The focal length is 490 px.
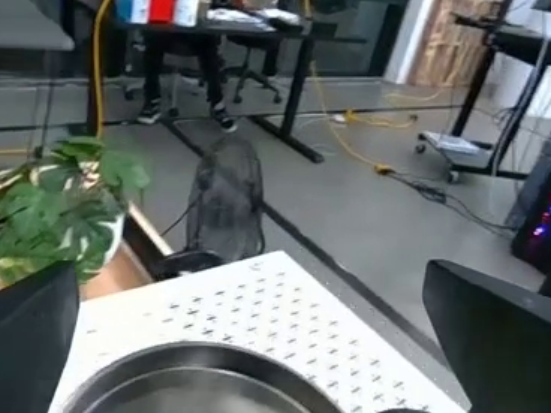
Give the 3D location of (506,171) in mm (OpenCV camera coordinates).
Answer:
(1401, -218, 3144)

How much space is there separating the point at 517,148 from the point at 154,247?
10.665 feet

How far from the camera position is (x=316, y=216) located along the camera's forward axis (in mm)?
2484

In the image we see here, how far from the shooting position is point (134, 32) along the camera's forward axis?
3260 mm

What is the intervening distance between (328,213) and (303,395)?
2.427 m

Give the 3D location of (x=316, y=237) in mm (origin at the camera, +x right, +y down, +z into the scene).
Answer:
(184, 143, 2310)

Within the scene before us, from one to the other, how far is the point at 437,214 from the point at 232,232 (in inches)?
60.95

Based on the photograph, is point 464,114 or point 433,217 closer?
point 433,217

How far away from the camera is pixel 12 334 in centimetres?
7.2

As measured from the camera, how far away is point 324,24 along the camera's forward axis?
270.5 centimetres

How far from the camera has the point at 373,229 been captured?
8.183 feet

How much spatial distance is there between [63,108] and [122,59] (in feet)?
2.228

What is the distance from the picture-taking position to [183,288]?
0.909 feet

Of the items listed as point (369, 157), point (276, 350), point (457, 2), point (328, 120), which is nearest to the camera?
point (276, 350)

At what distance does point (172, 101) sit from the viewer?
10.366ft

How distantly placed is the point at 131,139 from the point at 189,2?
962mm

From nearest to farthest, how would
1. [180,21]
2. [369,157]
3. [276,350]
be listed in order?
[276,350] < [180,21] < [369,157]

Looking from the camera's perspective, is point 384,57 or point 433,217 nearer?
point 433,217

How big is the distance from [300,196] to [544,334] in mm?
2546

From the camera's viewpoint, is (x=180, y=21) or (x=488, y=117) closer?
(x=180, y=21)

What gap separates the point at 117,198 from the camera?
1.525 feet

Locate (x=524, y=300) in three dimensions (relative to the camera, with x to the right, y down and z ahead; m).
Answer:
(0.042, 0.016, 0.088)

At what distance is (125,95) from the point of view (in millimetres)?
3277
